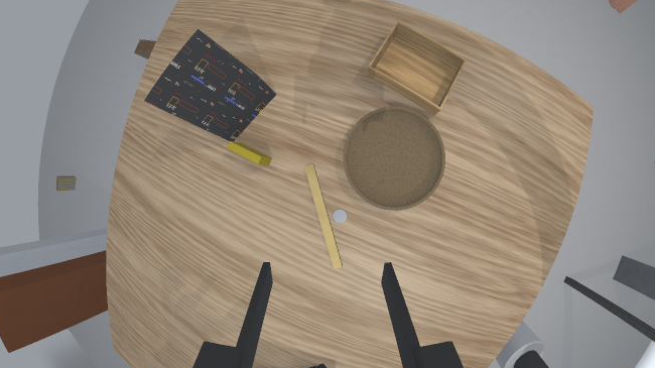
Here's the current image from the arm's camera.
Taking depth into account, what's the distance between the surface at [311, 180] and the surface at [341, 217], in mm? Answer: 62
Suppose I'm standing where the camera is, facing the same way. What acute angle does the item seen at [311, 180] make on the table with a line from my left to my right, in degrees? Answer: 74
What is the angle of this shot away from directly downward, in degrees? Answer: 10
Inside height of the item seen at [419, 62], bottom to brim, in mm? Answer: 30
